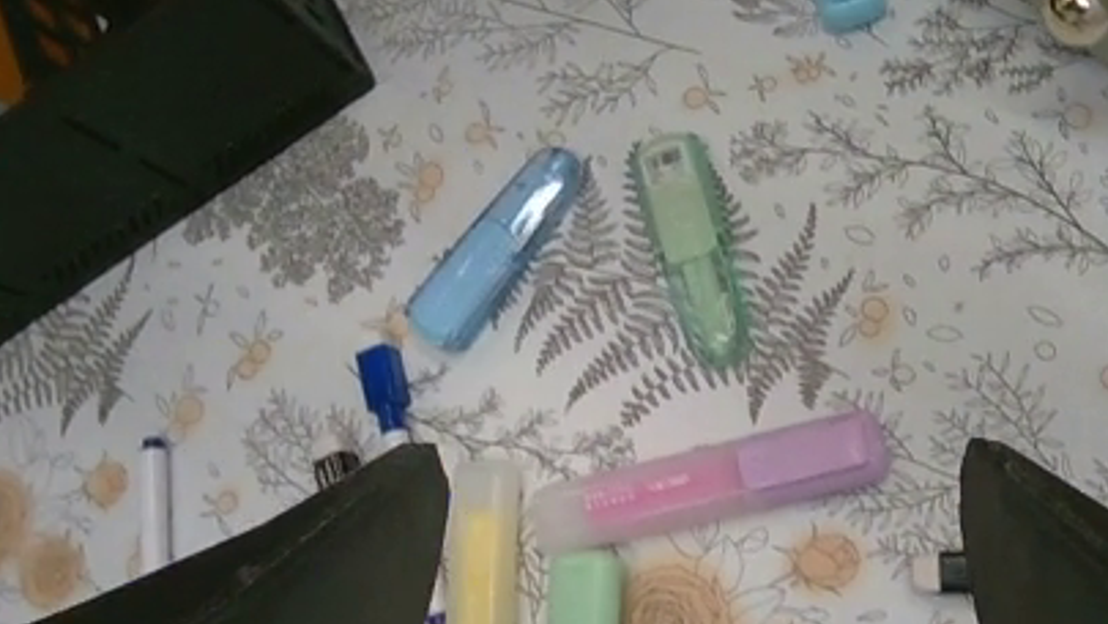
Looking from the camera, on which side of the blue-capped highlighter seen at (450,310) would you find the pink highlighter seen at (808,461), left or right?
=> Right.
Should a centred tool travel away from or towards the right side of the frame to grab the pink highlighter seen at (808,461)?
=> Towards.
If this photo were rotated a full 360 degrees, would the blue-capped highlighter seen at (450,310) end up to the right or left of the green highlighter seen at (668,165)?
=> Left.
